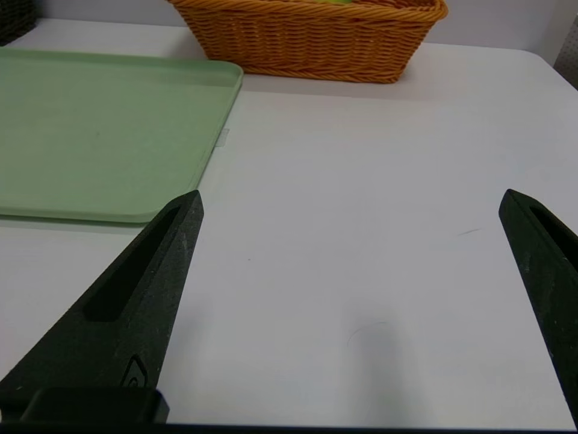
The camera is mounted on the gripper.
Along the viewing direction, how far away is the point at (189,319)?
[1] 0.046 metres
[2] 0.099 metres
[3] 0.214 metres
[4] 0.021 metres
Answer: 3
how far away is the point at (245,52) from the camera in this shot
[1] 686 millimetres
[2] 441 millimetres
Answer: 2
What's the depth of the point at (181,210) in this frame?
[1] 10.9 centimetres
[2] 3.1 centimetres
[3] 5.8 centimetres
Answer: 1
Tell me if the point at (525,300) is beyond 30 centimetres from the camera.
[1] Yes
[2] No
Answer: 2
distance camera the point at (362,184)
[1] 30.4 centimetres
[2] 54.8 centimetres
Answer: 1
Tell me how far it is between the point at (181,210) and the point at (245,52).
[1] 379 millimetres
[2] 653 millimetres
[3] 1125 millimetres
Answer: 1
